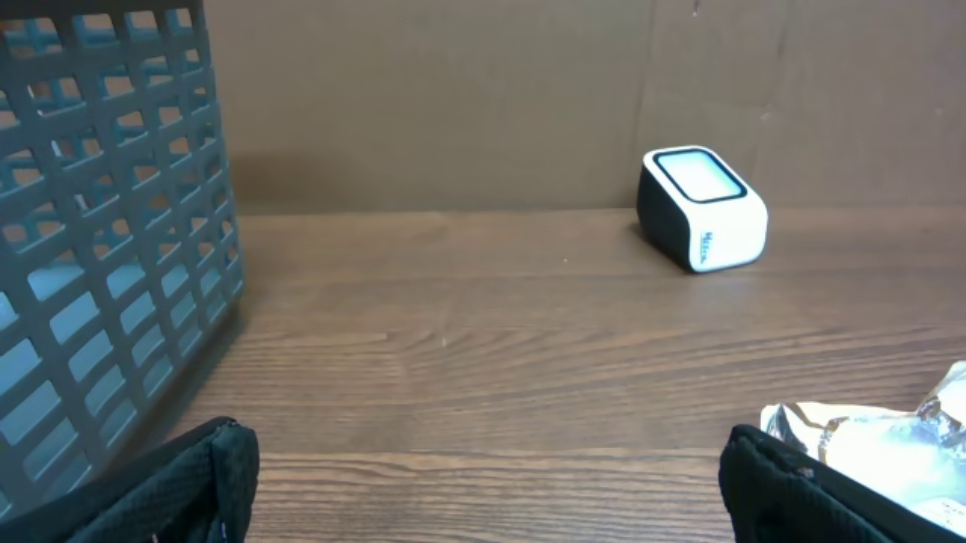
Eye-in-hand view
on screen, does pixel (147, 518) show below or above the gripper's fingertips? below
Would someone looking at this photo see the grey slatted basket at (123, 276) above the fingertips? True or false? true
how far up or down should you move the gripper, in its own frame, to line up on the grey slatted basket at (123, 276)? 44 millimeters down
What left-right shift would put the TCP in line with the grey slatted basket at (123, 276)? 193 millimeters left
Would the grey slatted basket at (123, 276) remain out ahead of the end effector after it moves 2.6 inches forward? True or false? true
